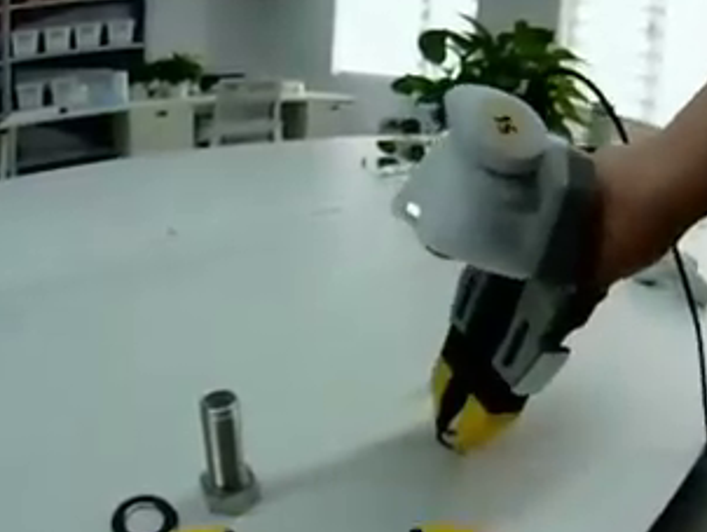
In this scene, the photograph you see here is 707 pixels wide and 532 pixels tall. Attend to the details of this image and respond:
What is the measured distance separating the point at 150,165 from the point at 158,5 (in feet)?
15.830

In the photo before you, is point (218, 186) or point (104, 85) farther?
point (104, 85)

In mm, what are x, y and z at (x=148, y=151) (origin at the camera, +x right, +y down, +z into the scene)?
(-1223, -718, 2775)

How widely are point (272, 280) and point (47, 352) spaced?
23.4cm

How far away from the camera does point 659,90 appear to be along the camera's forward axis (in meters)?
2.090

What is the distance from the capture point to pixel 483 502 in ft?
0.827

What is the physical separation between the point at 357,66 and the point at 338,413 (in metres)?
4.214

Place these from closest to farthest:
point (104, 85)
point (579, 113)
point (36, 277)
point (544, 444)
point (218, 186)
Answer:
point (544, 444)
point (36, 277)
point (218, 186)
point (579, 113)
point (104, 85)

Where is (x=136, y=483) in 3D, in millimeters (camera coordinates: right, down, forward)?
(-121, 121, 240)

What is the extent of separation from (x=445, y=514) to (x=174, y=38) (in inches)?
224.20

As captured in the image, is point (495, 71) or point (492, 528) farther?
point (495, 71)

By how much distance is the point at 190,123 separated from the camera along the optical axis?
2.832 m

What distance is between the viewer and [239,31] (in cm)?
523.8

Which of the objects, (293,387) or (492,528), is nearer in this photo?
(492,528)

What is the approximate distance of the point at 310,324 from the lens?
16.65 inches

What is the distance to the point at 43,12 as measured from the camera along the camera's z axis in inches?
155.68

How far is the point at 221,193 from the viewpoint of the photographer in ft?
2.632

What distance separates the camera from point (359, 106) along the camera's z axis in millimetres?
3988

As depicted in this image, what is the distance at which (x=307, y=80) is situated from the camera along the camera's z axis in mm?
4665

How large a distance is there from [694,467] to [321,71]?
4690mm

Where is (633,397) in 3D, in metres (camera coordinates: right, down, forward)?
(0.233, 0.101, 0.352)

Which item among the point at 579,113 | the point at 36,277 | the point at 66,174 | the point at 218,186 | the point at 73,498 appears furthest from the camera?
the point at 579,113

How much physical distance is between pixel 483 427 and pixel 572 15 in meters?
2.878
